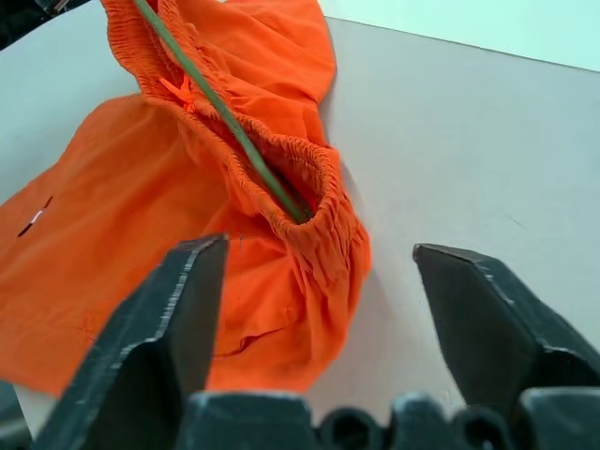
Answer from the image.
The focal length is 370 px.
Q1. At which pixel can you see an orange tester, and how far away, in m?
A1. I'd need a view that shows the orange tester, and this one doesn't.

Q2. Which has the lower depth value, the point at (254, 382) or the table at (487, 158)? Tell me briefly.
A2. The point at (254, 382) is nearer.

